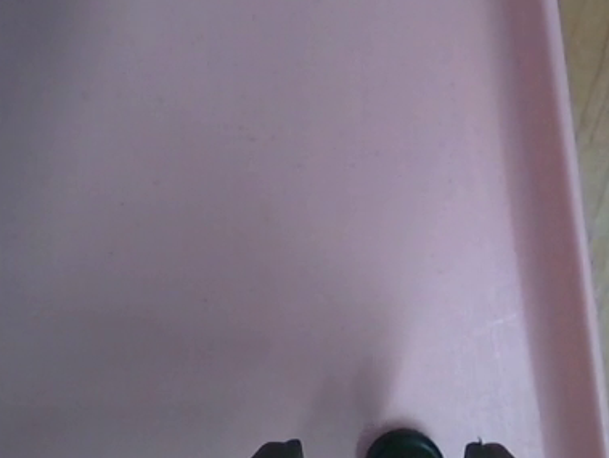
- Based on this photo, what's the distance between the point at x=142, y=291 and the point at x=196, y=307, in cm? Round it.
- 1cm
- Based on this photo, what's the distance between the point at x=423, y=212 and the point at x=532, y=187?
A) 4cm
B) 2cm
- B) 2cm
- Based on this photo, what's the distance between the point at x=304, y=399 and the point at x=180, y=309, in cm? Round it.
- 3cm
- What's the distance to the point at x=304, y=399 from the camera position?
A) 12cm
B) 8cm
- A) 12cm
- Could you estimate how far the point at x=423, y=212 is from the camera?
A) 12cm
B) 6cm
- A) 12cm
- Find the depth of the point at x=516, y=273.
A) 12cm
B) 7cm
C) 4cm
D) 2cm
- A) 12cm
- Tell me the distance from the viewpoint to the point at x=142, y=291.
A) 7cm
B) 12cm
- B) 12cm
